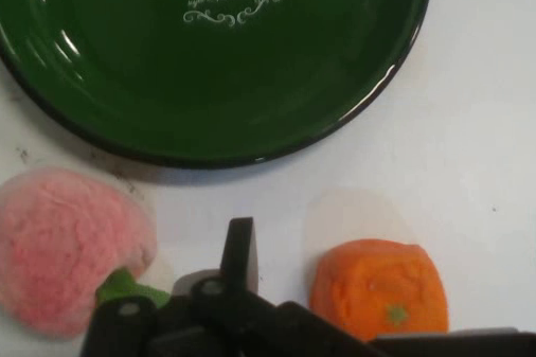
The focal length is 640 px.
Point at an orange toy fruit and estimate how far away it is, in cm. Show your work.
Pixel: (378, 286)
Edges: (310, 296), (441, 281)
Apparent size = √((441 - 310)² + (296 - 281)²) = 132 px
True size ≈ 5.9 cm
Distance = focal length · true size / apparent size = 640 · 5.9 / 132 = 28.6 cm
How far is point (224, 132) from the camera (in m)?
0.32
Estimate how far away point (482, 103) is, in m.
0.34
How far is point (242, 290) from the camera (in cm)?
12.4
